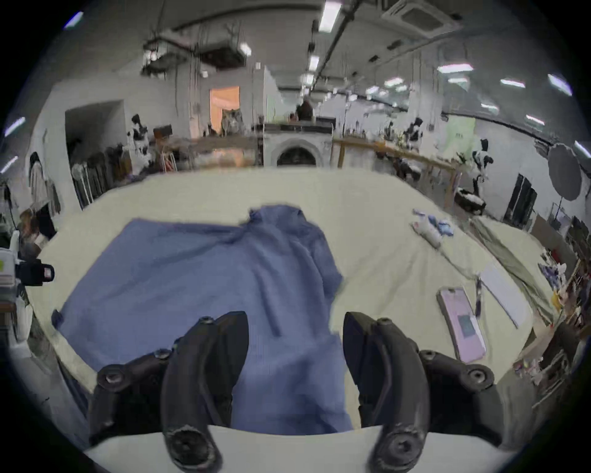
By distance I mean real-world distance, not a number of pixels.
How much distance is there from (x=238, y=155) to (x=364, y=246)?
2104 millimetres

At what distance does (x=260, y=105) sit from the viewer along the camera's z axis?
4.85 m

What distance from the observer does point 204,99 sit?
4427 millimetres

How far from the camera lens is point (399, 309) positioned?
25.7cm

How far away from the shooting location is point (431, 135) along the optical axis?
4.463ft

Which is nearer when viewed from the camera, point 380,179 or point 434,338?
point 434,338

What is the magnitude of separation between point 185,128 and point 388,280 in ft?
21.87

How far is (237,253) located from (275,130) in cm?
129.9

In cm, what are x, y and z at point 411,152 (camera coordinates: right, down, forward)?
(121.0, -88.2, 143.5)

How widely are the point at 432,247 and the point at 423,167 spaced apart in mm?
4825

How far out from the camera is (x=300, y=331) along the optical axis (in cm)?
23.4

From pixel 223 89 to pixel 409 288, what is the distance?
7327 millimetres

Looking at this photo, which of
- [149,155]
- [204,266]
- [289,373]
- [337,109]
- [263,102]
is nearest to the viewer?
[289,373]

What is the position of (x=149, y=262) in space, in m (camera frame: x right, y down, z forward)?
(-0.348, 0.061, 0.319)

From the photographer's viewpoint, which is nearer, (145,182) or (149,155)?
(145,182)

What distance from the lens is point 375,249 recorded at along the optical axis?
393 millimetres

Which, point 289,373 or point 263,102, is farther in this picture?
point 263,102

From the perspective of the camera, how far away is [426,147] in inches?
57.19

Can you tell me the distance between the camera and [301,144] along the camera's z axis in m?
1.36

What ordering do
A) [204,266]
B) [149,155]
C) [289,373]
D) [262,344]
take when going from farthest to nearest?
[149,155] → [204,266] → [262,344] → [289,373]

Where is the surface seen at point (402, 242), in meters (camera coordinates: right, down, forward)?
(0.291, 0.015, 0.419)

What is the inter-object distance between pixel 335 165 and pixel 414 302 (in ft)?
5.02

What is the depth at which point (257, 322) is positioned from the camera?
244 millimetres
